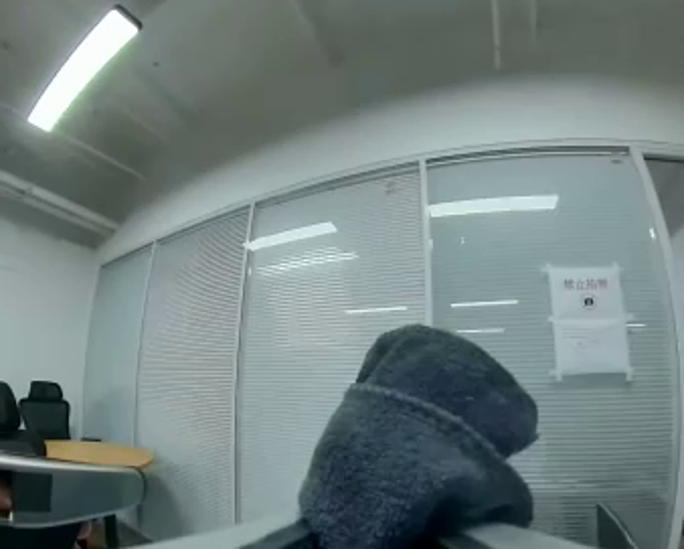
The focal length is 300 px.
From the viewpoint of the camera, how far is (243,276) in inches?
75.93

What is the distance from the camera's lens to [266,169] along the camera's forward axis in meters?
2.220

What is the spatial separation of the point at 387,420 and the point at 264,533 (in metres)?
0.048

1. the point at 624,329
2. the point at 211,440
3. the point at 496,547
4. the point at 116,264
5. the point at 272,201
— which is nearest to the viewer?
the point at 496,547

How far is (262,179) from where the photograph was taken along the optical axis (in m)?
2.195

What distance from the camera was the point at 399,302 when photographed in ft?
4.741

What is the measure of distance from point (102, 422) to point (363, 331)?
2540mm

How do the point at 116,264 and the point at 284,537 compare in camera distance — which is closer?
the point at 284,537

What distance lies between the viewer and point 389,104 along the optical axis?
6.559 ft

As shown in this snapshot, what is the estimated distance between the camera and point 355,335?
1.475 metres

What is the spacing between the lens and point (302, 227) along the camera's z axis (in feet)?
6.155

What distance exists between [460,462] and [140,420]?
2622mm

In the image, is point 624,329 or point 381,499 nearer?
point 381,499

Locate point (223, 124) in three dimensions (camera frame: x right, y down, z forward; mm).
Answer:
(-1071, -1399, 2746)

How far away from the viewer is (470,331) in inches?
49.83

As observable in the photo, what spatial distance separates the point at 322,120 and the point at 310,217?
81.8cm

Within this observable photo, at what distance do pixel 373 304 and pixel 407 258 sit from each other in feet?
0.944

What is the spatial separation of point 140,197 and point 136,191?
194mm

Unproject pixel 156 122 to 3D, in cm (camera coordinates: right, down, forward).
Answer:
(-182.3, -158.6, 284.4)

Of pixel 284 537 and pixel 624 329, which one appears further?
pixel 624 329

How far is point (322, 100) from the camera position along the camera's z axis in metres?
2.288

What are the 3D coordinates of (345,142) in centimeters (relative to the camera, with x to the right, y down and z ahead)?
(1.3, -85.4, 200.4)

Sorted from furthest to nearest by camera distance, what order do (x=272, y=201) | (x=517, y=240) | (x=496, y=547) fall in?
1. (x=272, y=201)
2. (x=517, y=240)
3. (x=496, y=547)
